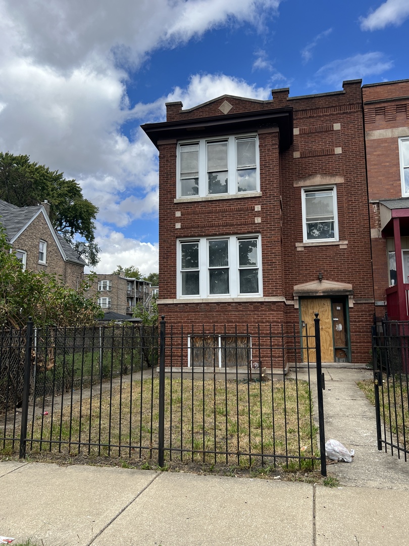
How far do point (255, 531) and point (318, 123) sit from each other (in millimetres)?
12891

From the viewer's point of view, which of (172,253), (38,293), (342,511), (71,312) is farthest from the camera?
(172,253)

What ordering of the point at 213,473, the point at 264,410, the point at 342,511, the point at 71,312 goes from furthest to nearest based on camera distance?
1. the point at 71,312
2. the point at 264,410
3. the point at 213,473
4. the point at 342,511

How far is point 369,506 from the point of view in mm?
3721

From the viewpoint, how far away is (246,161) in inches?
490

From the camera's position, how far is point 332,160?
13.3 metres

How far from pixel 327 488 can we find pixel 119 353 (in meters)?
8.94

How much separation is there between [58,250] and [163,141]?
19.2 m

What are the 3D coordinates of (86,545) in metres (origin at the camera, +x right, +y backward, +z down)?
(-0.95, -3.20, 2.19)

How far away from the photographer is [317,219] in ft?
43.7

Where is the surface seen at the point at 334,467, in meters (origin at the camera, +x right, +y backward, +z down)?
(1.54, -4.71, 2.30)

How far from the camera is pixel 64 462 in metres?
5.02

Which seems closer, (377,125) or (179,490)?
(179,490)

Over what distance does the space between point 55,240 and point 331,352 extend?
888 inches

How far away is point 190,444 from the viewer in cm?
547

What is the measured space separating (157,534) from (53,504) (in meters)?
1.22

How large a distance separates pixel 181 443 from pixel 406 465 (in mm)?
2684

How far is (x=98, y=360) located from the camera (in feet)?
37.6

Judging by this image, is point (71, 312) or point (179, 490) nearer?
point (179, 490)

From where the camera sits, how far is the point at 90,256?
48.9 meters

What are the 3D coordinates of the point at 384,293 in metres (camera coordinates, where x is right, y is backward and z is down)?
(5.61, -12.38, 0.65)

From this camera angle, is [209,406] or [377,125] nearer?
[209,406]

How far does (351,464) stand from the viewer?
4750 millimetres
